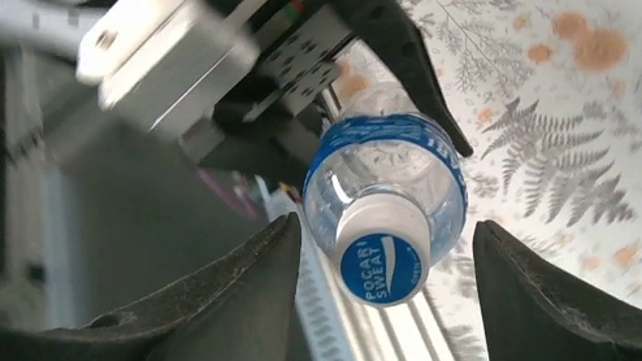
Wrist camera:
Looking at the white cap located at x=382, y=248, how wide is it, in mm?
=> 28 mm
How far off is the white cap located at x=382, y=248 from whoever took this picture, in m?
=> 0.149 m
